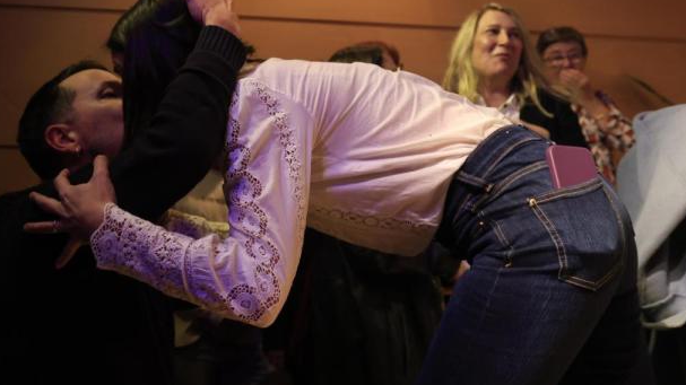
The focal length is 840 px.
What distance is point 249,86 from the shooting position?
1.17 metres

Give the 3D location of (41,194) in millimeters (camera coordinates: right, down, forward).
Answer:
(-422, 4, 1140)

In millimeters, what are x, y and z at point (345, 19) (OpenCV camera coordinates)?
(9, -683, 3290)

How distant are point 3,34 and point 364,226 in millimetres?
2193

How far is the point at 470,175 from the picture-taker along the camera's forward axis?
123 centimetres

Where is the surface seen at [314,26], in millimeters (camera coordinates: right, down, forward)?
(-110, -650, 3251)

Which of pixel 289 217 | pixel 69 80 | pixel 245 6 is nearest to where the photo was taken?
pixel 289 217

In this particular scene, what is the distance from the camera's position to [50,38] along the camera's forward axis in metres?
3.01

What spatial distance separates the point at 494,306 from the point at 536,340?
0.07 meters

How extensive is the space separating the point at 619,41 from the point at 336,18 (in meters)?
1.23

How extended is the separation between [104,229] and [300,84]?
345mm

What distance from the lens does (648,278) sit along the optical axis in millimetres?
1550

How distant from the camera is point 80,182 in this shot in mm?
1160

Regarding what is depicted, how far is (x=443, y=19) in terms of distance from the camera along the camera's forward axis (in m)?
3.42

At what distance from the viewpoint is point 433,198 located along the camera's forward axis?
4.08ft

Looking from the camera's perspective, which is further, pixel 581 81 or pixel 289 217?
pixel 581 81

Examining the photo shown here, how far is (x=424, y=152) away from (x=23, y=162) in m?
2.18

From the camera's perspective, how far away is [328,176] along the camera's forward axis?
49.4 inches

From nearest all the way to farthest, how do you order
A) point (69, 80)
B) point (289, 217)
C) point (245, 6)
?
point (289, 217) < point (69, 80) < point (245, 6)

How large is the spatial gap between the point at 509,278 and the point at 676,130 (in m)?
0.62

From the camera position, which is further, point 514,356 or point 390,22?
point 390,22

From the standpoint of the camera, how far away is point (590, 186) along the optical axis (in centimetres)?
120

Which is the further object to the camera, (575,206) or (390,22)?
(390,22)
